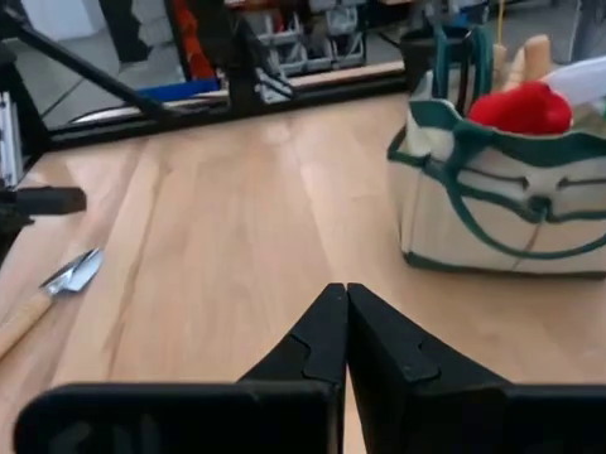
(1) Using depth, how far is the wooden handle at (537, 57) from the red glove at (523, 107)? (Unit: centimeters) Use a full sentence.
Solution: Between the wooden handle at (537, 57) and the red glove at (523, 107), the distance is 6.5 centimeters.
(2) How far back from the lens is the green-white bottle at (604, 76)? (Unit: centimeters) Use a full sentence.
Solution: Measured from the camera, the green-white bottle at (604, 76) is 26.9 centimeters away.
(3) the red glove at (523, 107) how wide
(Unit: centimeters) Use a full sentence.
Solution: Edge to edge, the red glove at (523, 107) spans 3.3 centimeters.
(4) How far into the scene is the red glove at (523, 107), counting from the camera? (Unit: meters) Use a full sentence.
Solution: The distance from the camera to the red glove at (523, 107) is 0.255 meters.
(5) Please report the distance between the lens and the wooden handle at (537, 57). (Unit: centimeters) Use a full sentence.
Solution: The wooden handle at (537, 57) lies at roughly 29.0 centimeters from the camera.
